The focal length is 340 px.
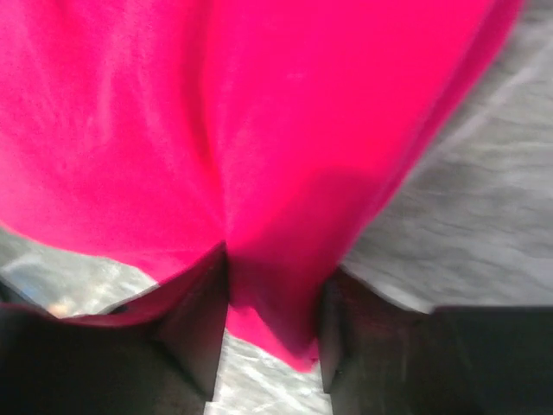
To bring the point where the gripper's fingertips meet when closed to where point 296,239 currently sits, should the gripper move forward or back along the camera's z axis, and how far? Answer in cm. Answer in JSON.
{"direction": "back", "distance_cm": 3.0}

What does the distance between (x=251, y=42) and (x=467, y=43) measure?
6.0 centimetres

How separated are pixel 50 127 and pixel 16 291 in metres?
0.383

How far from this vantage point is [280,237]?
120 millimetres

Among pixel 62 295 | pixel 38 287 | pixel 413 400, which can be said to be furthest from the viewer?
pixel 38 287

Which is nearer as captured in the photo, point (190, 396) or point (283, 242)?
point (190, 396)

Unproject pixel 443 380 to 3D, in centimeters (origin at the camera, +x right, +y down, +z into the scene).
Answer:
(1.5, 1.6, 3.1)

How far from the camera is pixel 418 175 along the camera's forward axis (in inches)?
4.54

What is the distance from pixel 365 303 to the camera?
3.13 inches

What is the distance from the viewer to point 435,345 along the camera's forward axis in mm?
33

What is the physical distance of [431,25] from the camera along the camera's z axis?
84 millimetres

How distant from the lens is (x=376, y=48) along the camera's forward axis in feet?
0.296

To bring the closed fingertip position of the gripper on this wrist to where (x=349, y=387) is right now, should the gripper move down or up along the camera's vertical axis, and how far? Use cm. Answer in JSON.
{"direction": "down", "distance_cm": 1.7}

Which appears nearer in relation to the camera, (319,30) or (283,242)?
(319,30)

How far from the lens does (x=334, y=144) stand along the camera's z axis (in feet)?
0.345

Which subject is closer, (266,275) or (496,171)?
(496,171)

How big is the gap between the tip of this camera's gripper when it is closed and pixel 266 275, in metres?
0.024

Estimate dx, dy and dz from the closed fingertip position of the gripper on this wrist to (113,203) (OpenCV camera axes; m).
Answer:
(-0.073, -0.019, 0.006)

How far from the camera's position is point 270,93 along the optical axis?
10.8 cm

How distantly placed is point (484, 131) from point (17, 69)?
0.188 metres

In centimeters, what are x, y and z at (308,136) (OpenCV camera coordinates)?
(0.8, -2.2, 10.6)

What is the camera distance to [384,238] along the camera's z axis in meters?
0.133

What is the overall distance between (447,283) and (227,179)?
3.65 inches

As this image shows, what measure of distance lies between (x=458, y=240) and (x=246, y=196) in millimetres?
77

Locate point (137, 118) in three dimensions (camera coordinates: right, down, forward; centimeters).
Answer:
(-5.8, -3.5, 13.4)

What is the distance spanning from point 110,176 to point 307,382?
0.166 m

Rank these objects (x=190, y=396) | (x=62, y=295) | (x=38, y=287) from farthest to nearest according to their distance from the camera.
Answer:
(x=38, y=287), (x=62, y=295), (x=190, y=396)
